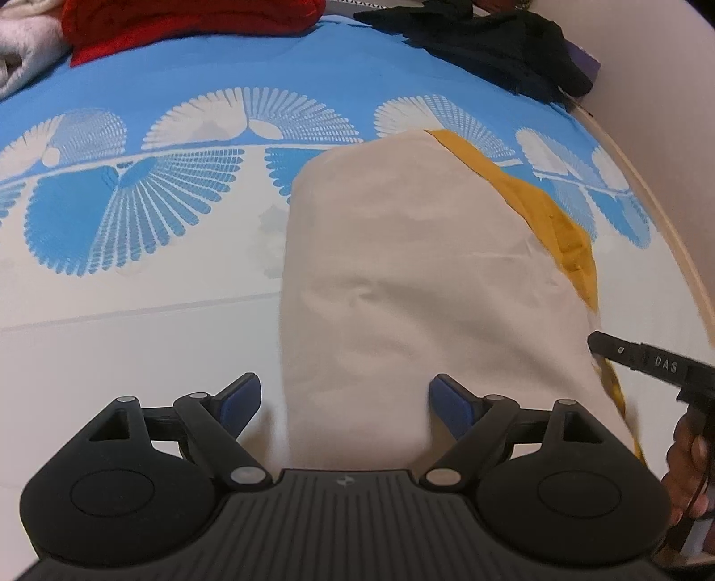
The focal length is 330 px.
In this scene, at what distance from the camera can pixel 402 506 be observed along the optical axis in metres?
0.051

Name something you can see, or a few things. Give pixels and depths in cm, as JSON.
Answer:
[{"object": "blue-and-white patterned bedsheet", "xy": [133, 214], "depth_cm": 26.8}]

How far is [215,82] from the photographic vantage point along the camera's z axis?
0.402m

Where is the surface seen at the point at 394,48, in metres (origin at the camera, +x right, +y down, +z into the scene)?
(0.108, -0.592, 0.618)

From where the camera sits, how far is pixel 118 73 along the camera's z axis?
1.254ft

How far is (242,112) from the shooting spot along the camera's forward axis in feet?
1.235

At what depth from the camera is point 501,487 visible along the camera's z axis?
0.175 ft

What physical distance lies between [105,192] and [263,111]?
23.1 cm

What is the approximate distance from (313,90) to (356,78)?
0.346 feet

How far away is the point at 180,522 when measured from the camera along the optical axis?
4.2 cm

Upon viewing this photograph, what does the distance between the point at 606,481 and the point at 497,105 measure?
30.26 inches

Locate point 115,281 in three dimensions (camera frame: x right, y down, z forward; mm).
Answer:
(-197, -15, 231)

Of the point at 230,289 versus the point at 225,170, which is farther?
the point at 225,170

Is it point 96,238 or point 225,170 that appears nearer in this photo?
point 96,238

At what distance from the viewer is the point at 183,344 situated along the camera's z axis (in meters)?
0.220

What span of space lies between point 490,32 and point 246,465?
103.8 cm

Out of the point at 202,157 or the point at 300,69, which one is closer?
the point at 202,157

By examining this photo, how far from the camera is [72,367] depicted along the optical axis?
0.184m
